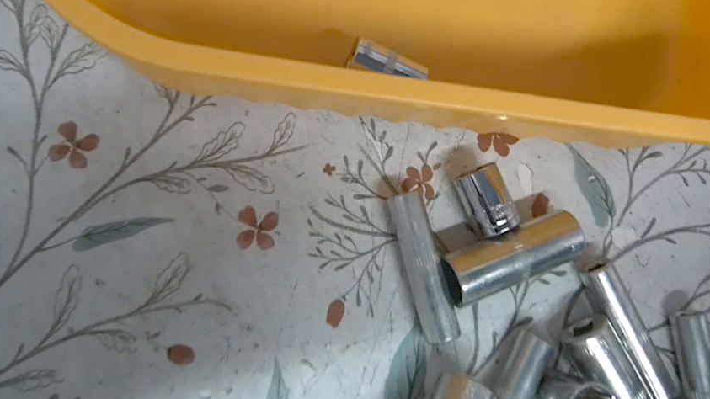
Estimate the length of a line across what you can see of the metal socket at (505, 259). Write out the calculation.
True span: about 4.9 cm
Edges: (445, 283), (581, 231)
Span in pixels = sqrt((581 - 445)^2 + (283 - 231)^2) = 146 px
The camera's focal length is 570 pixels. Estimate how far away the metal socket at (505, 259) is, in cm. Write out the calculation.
Distance = focal length * true span / span in pixels = 570 * 4.9 / 146 = 19.1 cm
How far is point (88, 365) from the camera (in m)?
0.167
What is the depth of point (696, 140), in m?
0.142
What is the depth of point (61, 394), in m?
0.164
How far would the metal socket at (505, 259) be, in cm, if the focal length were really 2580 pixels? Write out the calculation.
Distance = focal length * true span / span in pixels = 2580 * 4.9 / 146 = 86.6 cm
